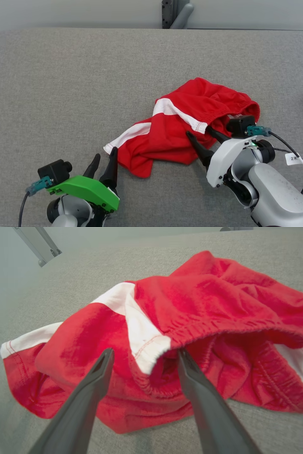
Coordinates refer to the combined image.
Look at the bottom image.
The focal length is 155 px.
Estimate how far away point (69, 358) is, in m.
0.124
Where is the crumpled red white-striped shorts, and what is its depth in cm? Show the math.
Pixel: (89, 340)
Opposite edges: (166, 276), (180, 419)
Span in pixels = √((180 - 166)² + (419 - 276)²) = 144 px
Physical span ≈ 12.1 cm
Distance from the camera = focal length · physical span / span in pixels = 155 · 12.1 / 144 = 13.0 cm
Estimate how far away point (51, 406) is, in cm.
16.3
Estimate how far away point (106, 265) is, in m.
0.317
